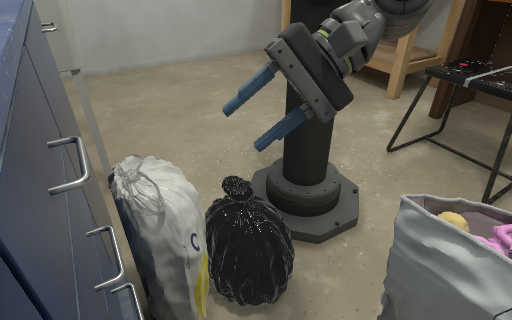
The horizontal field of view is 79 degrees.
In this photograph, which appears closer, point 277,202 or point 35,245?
point 35,245

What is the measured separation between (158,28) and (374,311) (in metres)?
2.723

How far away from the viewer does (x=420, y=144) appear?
1.682m

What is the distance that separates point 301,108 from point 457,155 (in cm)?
153.9

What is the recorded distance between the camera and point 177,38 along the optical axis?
9.422 ft

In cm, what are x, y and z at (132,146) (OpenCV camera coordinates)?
(-66.4, -7.3, 168.0)

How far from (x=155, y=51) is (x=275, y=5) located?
4.311 feet

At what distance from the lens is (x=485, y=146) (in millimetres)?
1661

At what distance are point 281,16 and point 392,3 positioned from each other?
3262 mm

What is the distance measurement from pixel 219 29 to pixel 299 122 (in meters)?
2.935

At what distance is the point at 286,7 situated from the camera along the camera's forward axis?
2935 mm

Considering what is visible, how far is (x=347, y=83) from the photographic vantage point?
2481 millimetres

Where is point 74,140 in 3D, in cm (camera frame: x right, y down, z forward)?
(-18.5, -2.0, 31.9)

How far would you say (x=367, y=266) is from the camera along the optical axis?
1.027 meters

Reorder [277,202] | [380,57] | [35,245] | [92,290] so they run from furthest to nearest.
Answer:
[380,57] > [277,202] > [92,290] > [35,245]

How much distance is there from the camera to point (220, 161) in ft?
5.097

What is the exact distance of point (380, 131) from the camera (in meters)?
1.808

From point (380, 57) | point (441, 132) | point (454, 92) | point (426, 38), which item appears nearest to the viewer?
point (454, 92)

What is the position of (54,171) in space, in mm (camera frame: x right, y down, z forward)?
(-195, 11, 302)

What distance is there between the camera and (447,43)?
7.265 ft

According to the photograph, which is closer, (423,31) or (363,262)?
(363,262)

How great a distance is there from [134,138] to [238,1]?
6.348ft

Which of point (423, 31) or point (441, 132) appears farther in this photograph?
point (423, 31)
